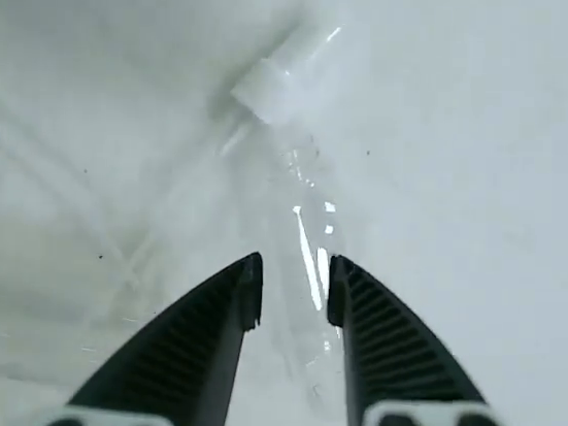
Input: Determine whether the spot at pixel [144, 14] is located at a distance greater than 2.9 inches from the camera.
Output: Yes.
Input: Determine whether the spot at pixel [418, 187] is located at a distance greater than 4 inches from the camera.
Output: Yes.
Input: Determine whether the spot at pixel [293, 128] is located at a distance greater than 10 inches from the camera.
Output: No.
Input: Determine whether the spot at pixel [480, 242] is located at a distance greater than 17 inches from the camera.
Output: No.
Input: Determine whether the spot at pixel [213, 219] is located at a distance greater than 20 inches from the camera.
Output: No.
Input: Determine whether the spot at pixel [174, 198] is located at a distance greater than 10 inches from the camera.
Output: No.
